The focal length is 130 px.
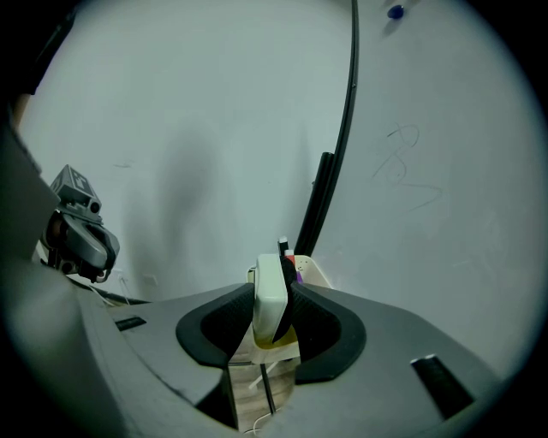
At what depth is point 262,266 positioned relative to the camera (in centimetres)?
11.3

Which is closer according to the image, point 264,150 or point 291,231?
point 264,150

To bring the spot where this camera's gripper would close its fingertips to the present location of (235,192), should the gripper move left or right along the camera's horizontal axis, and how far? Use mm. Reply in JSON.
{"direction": "left", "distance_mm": 177}

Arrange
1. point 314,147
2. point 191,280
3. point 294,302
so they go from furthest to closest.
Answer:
point 191,280
point 314,147
point 294,302

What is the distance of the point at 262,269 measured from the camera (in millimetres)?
110

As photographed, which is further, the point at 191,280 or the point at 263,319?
the point at 191,280

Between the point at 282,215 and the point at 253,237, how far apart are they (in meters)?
0.202

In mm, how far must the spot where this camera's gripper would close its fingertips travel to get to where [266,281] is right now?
5

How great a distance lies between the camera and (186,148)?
0.448 m

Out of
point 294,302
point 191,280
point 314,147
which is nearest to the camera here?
point 294,302

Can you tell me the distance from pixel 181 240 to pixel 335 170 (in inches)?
28.91

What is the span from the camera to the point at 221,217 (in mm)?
610

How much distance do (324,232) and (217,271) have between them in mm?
751

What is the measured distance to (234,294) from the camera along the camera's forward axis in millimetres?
81

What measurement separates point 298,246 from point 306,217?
5.5cm

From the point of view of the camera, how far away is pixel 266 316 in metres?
0.095

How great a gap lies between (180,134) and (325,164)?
1.954 ft

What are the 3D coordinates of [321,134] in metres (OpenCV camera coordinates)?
(0.249, -0.441, 0.592)

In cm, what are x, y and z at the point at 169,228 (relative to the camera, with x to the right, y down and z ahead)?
(-52.5, 5.5, 54.7)

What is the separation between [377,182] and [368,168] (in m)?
0.021

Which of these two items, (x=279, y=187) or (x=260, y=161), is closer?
(x=260, y=161)

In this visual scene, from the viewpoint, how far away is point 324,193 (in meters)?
0.187

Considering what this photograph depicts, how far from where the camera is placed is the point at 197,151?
18.47 inches

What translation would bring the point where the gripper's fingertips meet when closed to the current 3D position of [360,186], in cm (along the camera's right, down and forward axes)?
(10.3, -8.9, 2.0)

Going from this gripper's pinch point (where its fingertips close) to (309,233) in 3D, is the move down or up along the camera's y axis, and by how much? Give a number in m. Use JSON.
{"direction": "up", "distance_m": 0.028}

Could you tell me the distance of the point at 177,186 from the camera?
49.3cm

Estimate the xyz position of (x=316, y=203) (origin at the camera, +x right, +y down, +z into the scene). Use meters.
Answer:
(0.066, -0.023, 0.197)
